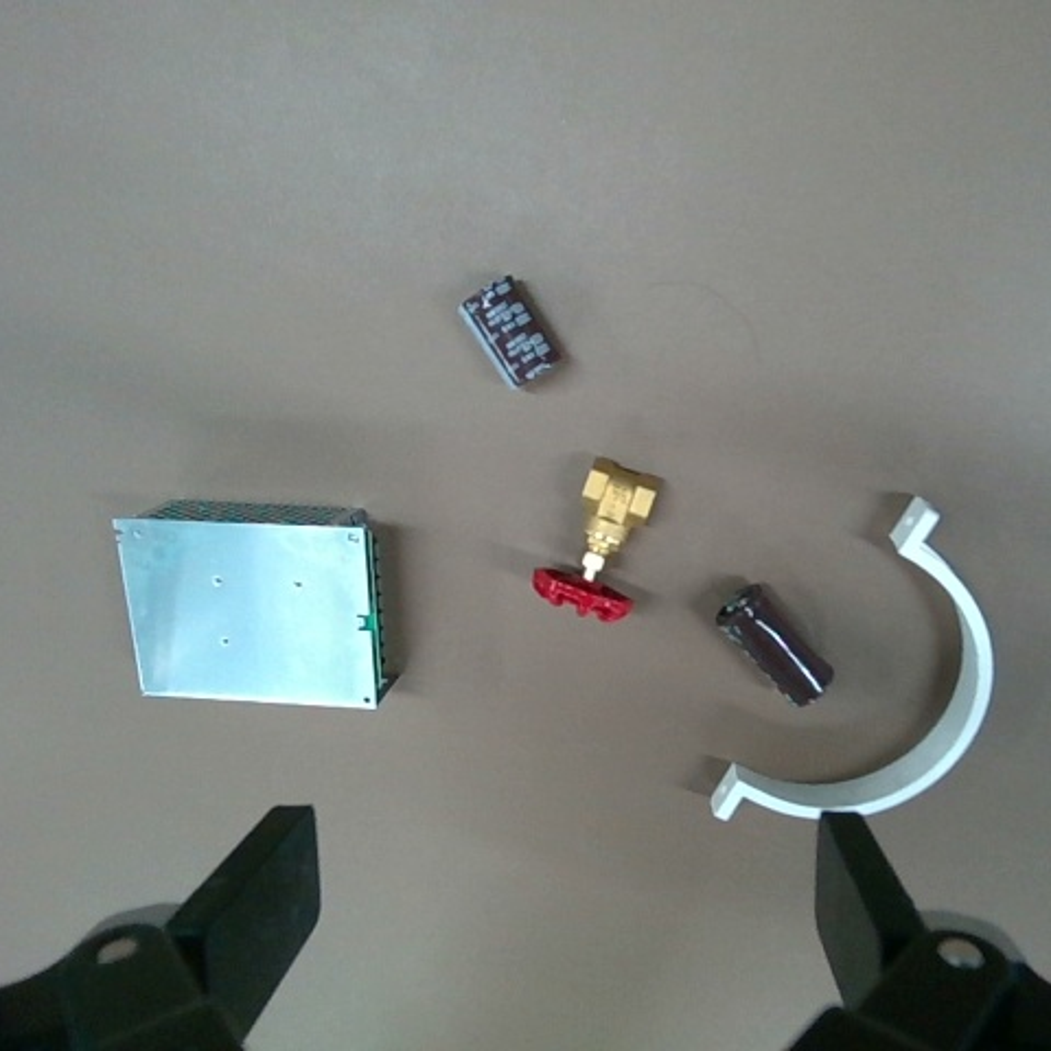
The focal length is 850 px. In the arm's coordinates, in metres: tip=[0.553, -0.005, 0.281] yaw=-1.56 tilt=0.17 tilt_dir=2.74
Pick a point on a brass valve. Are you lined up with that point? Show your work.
Brass valve: pixel (607, 526)
Going straight down, the gripper lands at: (635, 531)
Offset right in the image ≈ -0.013 m
Offset up in the image ≈ 0.004 m
Image right, in the arm's axes = (cos(yaw), sin(yaw)) = (cos(-1.56), sin(-1.56)) = (0.011, -1.000)
Image up, in the arm's axes = (-sin(yaw), cos(yaw)) = (1.000, 0.011)
Move = offset right × image right + offset up × image up = -0.013 × (0.011, -1.000) + 0.004 × (1.000, 0.011) = (0.004, 0.013) m
Target = tip + move = (0.553, -0.005) + (0.004, 0.013) = (0.557, 0.008) m
Distance to move = √(0.004² + 0.013²) = 0.014 m
Lined up (within 0.02 m)? 0.014 < 0.02, so yes
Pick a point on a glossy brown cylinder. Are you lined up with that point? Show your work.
Glossy brown cylinder: pixel (771, 642)
Going straight down, the gripper lands at: (635, 531)
Offset right in the image ≈ 0.068 m
Offset up in the image ≈ -0.056 m
Image right, in the arm's axes = (cos(yaw), sin(yaw)) = (cos(-1.56), sin(-1.56)) = (0.011, -1.000)
Image up, in the arm's axes = (-sin(yaw), cos(yaw)) = (1.000, 0.011)
Move = offset right × image right + offset up × image up = 0.068 × (0.011, -1.000) + (-0.056) × (1.000, 0.011) = (-0.055, -0.069) m
Target = tip + move = (0.553, -0.005) + (-0.055, -0.069) = (0.498, -0.074) m
Distance to move = √((-0.055)² + (-0.069)²) = 0.088 m
Lined up (within 0.02 m)? 0.088 ≥ 0.02, so no
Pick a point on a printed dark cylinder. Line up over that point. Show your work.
Printed dark cylinder: pixel (509, 331)
Going straight down, the gripper lands at: (635, 531)
Offset right in the image ≈ -0.056 m
Offset up in the image ≈ 0.098 m
Image right, in the arm's axes = (cos(yaw), sin(yaw)) = (cos(-1.56), sin(-1.56)) = (0.011, -1.000)
Image up, in the arm's axes = (-sin(yaw), cos(yaw)) = (1.000, 0.011)
Move = offset right × image right + offset up × image up = -0.056 × (0.011, -1.000) + 0.098 × (1.000, 0.011) = (0.097, 0.057) m
Target = tip + move = (0.553, -0.005) + (0.097, 0.057) = (0.650, 0.052) m
Distance to move = √(0.097² + 0.057²) = 0.113 m
Lined up before the move (within 0.02 m)? 0.113 ≥ 0.02, so no
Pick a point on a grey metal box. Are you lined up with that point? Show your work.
Grey metal box: pixel (252, 603)
Going straight down, the gripper lands at: (635, 531)
Offset right in the image ≈ -0.191 m
Offset up in the image ≈ -0.033 m
Image right, in the arm's axes = (cos(yaw), sin(yaw)) = (cos(-1.56), sin(-1.56)) = (0.011, -1.000)
Image up, in the arm's axes = (-sin(yaw), cos(yaw)) = (1.000, 0.011)
Move = offset right × image right + offset up × image up = -0.191 × (0.011, -1.000) + (-0.033) × (1.000, 0.011) = (-0.035, 0.191) m
Target = tip + move = (0.553, -0.005) + (-0.035, 0.191) = (0.518, 0.186) m
Distance to move = √((-0.035)² + 0.191²) = 0.194 m
Lined up (within 0.02 m)? 0.194 ≥ 0.02, so no
